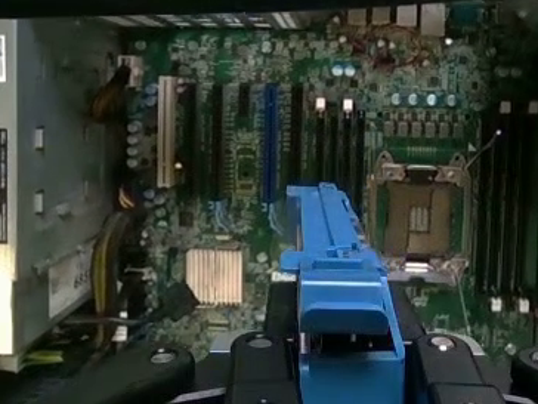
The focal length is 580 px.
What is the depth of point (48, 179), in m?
0.35
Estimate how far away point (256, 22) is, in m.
0.43
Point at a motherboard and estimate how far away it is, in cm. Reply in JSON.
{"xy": [386, 111], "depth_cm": 45.0}
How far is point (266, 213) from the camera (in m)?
0.46
